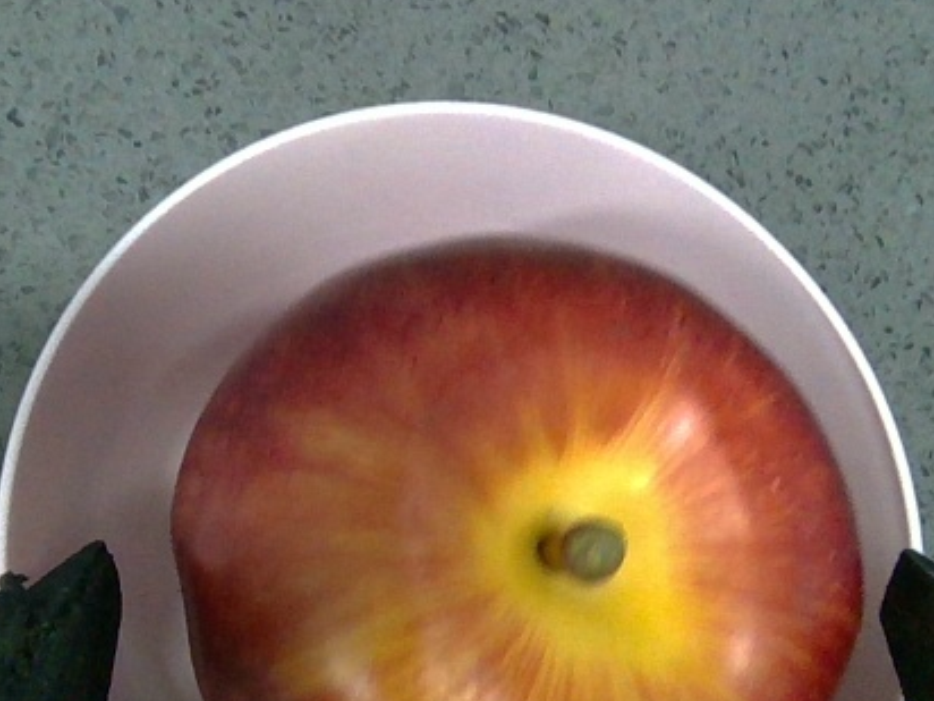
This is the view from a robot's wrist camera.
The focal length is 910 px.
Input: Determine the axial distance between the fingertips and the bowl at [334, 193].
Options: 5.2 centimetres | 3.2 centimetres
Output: 5.2 centimetres
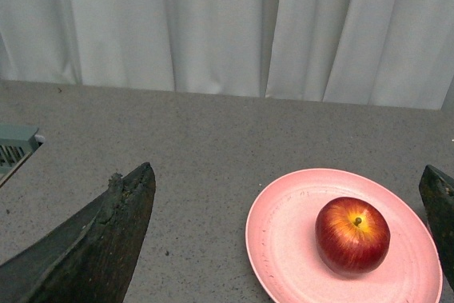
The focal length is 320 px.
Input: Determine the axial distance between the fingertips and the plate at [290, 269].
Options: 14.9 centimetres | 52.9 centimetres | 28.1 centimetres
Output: 14.9 centimetres
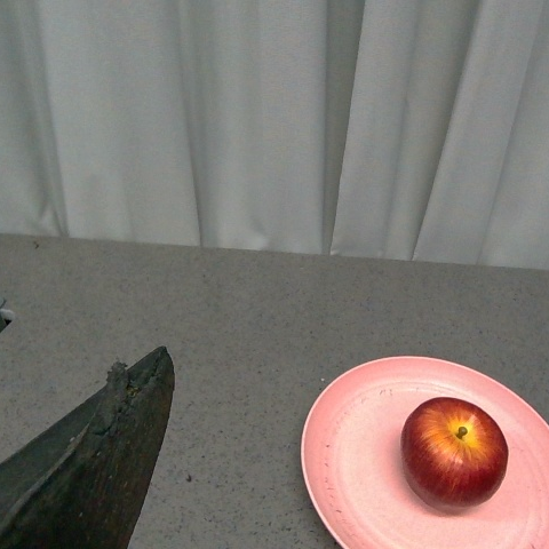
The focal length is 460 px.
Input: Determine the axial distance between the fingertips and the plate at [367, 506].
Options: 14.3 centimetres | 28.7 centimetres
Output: 14.3 centimetres
